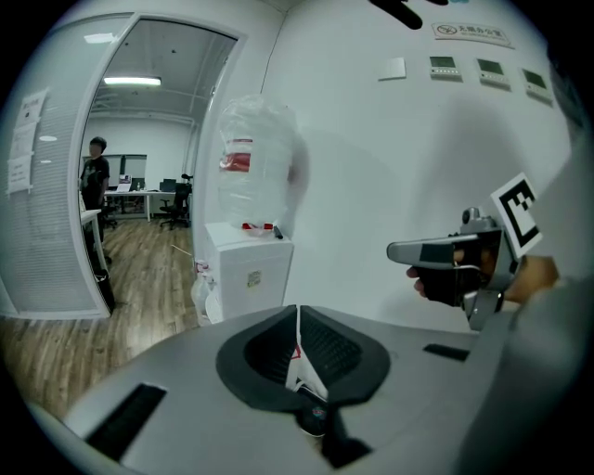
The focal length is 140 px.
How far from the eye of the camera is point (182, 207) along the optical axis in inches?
104.16

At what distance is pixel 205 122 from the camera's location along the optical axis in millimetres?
704

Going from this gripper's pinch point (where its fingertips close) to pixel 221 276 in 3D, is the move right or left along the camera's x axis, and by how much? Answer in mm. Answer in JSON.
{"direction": "left", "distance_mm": 232}

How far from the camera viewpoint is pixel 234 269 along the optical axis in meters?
0.41

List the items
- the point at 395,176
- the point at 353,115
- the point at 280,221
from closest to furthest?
the point at 395,176
the point at 353,115
the point at 280,221

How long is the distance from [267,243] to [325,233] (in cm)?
19.4

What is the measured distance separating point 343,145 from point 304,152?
163mm

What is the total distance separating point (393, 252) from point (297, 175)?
46.2cm

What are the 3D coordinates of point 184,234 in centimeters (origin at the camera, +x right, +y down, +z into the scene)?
(-223.5, -7.0, 238.1)

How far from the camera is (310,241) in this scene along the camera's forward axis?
1.631ft

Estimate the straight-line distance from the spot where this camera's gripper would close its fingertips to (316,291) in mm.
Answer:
412

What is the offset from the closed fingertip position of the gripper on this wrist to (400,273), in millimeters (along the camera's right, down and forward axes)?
(246, 33, 181)

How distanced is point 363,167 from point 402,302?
370 millimetres

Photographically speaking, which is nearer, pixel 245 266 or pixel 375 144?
pixel 375 144

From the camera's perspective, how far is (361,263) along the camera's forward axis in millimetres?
367

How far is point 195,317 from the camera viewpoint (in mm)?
901

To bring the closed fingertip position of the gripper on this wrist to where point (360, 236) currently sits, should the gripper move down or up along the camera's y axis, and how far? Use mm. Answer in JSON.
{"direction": "up", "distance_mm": 58}

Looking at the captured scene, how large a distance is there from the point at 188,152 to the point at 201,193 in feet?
11.56

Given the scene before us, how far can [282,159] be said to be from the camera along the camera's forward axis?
0.43m

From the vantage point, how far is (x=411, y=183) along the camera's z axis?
0.26m

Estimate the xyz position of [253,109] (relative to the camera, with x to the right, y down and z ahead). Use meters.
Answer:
(-0.117, -0.355, 0.301)

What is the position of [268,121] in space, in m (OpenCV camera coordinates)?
(-0.077, -0.329, 0.325)

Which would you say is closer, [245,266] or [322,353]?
[322,353]

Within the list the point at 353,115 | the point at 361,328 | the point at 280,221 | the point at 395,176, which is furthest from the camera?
the point at 280,221

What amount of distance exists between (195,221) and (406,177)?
1169mm

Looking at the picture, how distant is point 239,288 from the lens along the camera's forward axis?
446 mm

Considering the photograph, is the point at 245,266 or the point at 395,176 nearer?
the point at 395,176
